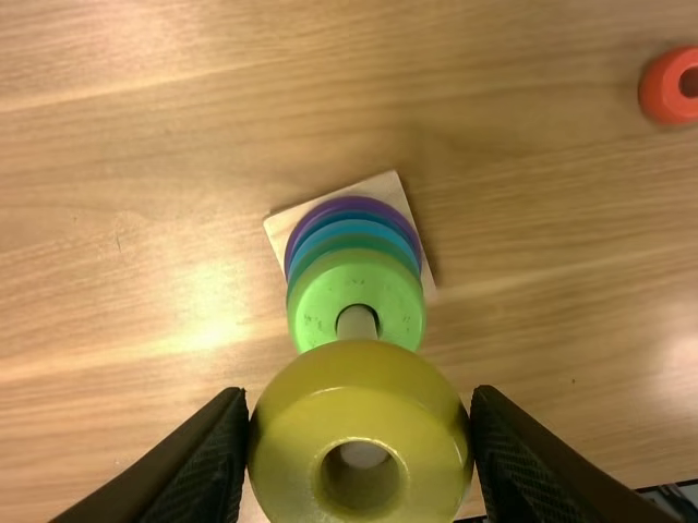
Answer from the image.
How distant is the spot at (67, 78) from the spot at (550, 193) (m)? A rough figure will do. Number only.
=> 0.30
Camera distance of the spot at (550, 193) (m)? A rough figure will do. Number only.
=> 0.27
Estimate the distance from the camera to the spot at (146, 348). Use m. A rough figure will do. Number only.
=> 0.28
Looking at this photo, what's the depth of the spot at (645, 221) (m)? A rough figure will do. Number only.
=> 0.28
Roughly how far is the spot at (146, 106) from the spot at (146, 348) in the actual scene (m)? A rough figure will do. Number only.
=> 0.15
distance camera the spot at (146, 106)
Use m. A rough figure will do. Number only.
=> 0.25
